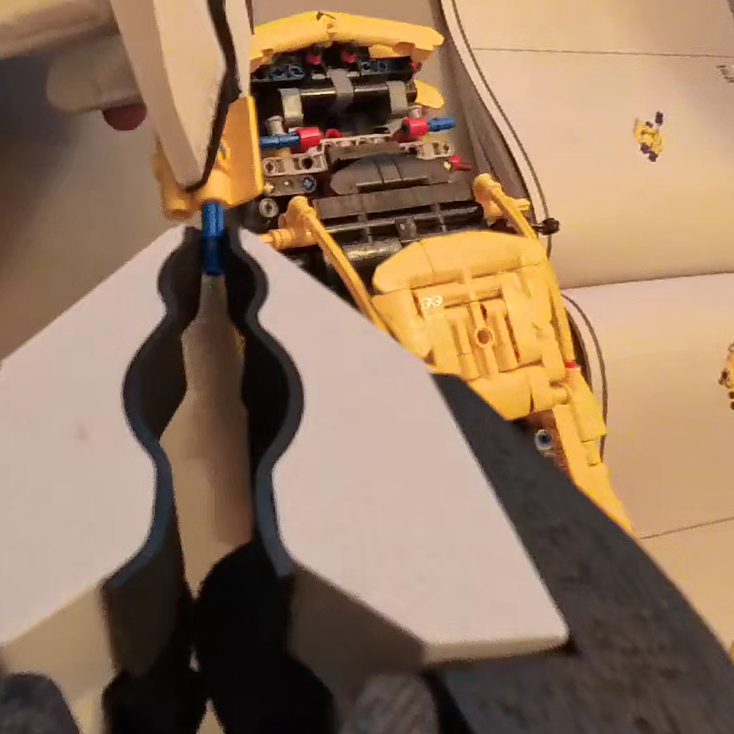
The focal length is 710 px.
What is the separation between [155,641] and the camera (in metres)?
0.075

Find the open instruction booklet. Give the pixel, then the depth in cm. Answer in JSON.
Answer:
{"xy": [643, 106], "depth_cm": 37.0}

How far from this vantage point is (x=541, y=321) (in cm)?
25.4

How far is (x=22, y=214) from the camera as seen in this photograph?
23.8cm

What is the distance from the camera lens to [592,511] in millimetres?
84

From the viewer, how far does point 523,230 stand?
0.881 feet

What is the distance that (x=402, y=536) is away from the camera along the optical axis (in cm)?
7.7

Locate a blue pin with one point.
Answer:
[212,234]

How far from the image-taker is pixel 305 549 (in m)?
0.074

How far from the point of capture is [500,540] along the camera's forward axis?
0.258 feet
